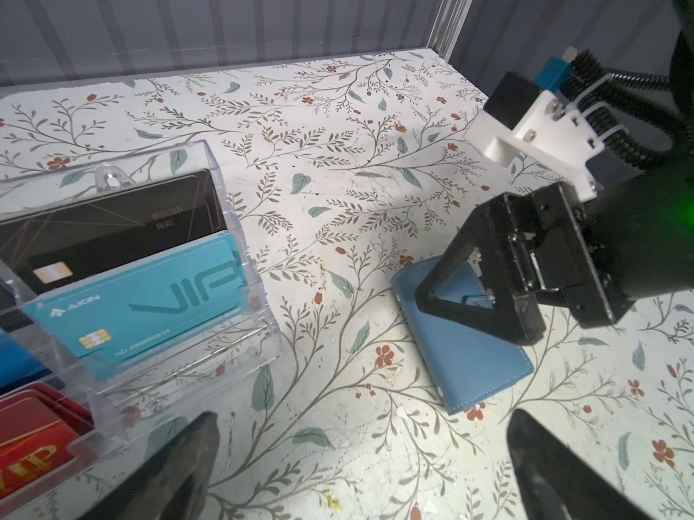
nearer jaws the blue-grey card holder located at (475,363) vs the red credit card located at (24,453) = blue-grey card holder
fingertip plane to the blue credit card located at (113,316) (centimetres) = 6.2
